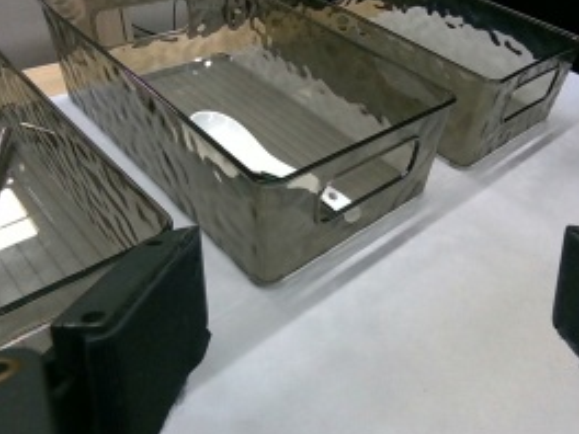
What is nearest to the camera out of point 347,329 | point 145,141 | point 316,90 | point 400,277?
point 347,329

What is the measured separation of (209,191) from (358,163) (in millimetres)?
81

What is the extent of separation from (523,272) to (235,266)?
177 mm

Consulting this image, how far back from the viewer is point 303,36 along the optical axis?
378 mm

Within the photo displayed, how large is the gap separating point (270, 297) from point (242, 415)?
2.64 inches

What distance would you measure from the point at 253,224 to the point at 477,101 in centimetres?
19.3

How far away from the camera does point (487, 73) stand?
45.9cm

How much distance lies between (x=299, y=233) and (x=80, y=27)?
0.842ft

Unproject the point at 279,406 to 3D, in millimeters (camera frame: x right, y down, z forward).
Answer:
(-4, 87, 218)

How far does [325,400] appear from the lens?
0.221 m

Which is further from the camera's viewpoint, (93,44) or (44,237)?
(93,44)

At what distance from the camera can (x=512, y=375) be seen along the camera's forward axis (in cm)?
23.2

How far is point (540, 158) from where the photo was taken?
0.379 metres

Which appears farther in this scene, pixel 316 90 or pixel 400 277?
pixel 316 90

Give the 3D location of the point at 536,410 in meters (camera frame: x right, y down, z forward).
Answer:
(0.120, 0.095, 0.218)

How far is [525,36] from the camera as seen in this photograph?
41.9cm

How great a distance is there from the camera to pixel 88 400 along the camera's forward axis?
0.069 m

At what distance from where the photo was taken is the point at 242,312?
256 millimetres

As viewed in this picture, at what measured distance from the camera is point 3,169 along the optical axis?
326mm

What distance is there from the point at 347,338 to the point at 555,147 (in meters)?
0.281

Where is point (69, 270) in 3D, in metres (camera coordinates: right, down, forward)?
(-0.116, 0.029, 0.268)

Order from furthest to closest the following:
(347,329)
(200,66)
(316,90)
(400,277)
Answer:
(200,66) → (316,90) → (400,277) → (347,329)
